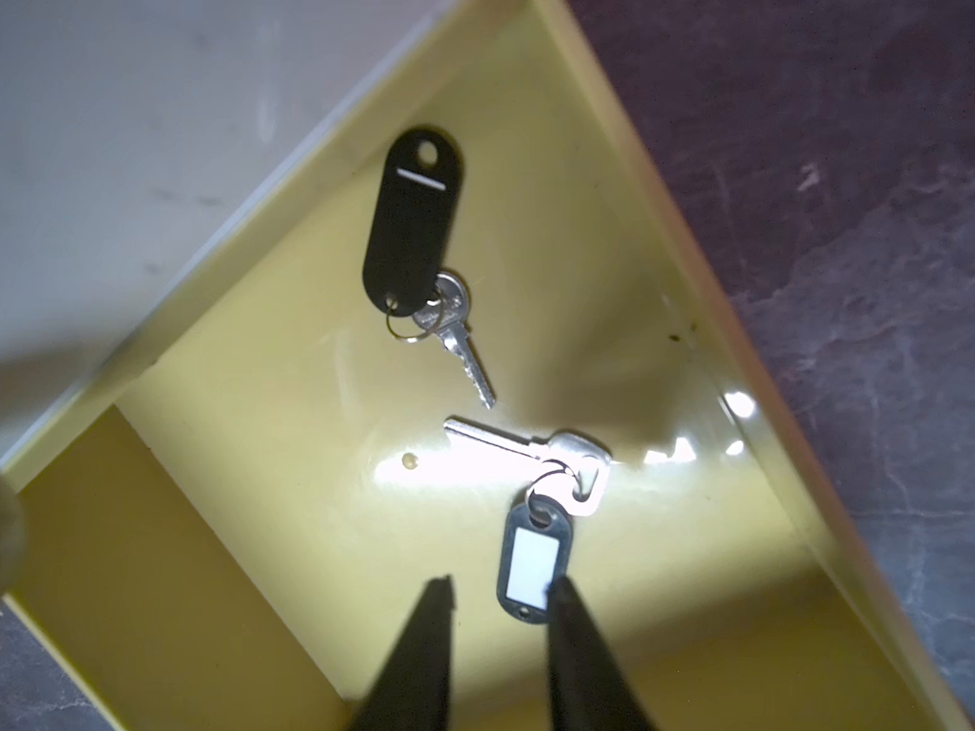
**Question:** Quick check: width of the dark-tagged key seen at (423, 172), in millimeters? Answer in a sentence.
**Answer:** The true width of the dark-tagged key seen at (423, 172) is 22mm.

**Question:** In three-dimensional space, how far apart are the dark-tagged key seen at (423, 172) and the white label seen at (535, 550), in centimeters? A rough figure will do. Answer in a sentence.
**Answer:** The real-world distance between the dark-tagged key seen at (423, 172) and the white label seen at (535, 550) is approximately 12cm.

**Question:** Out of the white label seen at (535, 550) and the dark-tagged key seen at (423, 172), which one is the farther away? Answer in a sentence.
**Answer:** As for the white label seen at (535, 550) and the dark-tagged key seen at (423, 172), the farther away is the white label.

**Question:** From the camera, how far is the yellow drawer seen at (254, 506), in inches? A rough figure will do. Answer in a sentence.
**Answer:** The distance from the camera to the yellow drawer seen at (254, 506) is 7in.

